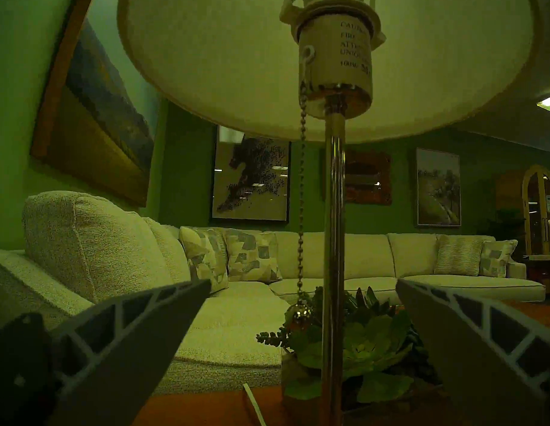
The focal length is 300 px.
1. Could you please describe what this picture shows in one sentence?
A lamp with a pull chain stands in front of a green succulent plant, with a light-coloured sectional sofa, patterned pillows and framed pictures on green walls behind it, and two gripper fingers at the sides.
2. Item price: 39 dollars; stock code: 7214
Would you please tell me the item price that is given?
39 dollars
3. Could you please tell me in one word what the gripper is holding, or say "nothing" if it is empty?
Nothing
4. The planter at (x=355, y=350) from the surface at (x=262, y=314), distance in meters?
about 1.11 m
